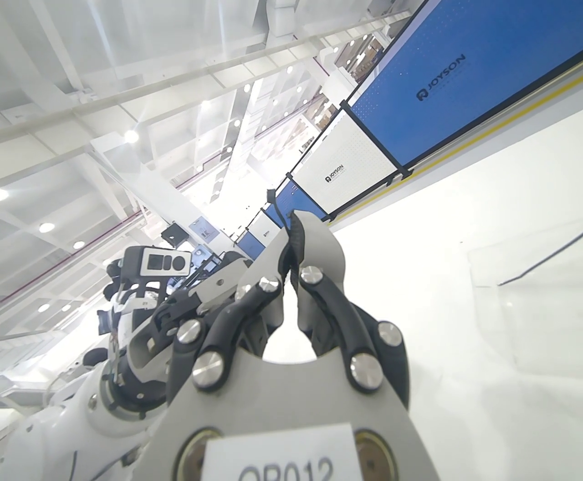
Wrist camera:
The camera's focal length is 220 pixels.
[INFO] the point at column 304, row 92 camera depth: 7.73 metres.
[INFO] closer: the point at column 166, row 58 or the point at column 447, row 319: The point at column 447, row 319.
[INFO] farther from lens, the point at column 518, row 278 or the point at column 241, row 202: The point at column 241, row 202.
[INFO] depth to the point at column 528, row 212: 0.24 metres.
